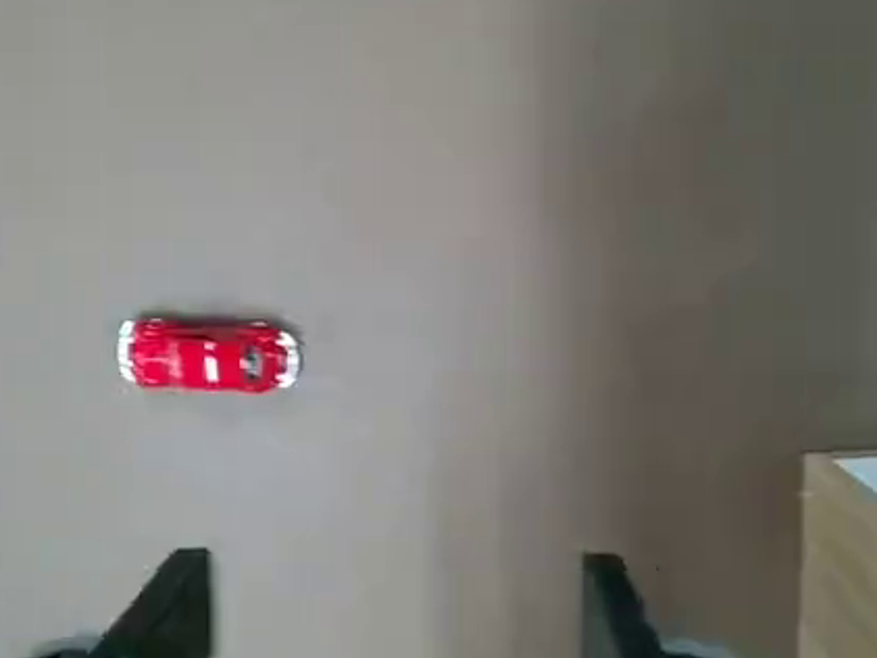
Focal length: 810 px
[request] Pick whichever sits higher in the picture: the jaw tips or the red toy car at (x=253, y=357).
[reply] In the picture, the red toy car at (x=253, y=357) appears higher than the jaw tips.
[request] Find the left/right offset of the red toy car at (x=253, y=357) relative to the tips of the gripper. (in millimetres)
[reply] About 124 mm to the left, I think.
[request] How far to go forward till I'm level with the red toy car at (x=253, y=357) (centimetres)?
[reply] Roughly 37.7 cm.
